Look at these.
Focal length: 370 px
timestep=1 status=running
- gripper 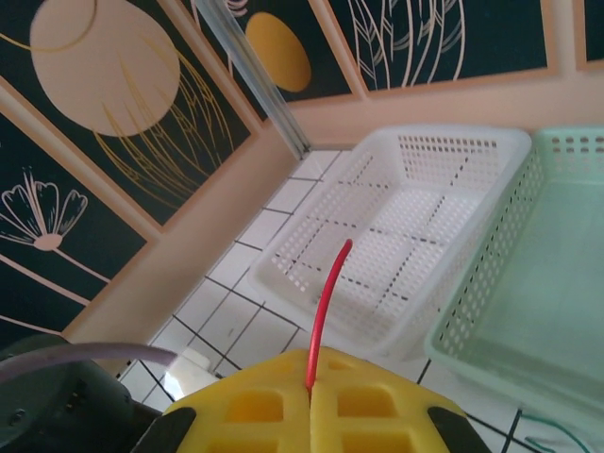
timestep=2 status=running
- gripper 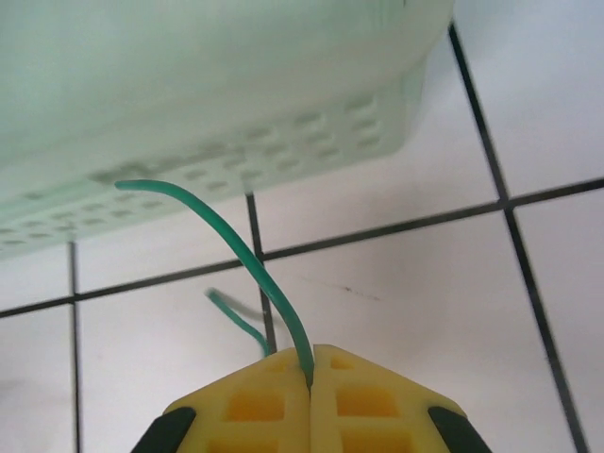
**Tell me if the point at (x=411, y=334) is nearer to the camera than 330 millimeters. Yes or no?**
yes

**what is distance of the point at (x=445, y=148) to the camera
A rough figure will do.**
148 millimeters

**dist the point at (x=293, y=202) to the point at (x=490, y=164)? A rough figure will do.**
79 millimeters

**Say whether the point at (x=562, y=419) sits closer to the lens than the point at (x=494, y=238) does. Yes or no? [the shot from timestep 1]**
yes

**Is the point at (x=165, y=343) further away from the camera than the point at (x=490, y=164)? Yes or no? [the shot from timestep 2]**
yes

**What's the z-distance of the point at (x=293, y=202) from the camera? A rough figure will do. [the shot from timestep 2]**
161 millimeters

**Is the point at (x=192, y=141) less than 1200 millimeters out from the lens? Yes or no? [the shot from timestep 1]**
yes

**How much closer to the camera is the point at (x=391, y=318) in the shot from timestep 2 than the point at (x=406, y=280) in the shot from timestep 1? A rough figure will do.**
375 millimeters

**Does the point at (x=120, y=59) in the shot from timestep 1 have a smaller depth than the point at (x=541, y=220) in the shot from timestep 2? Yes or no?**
no

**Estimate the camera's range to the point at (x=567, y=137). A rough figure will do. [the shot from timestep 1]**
451 millimeters

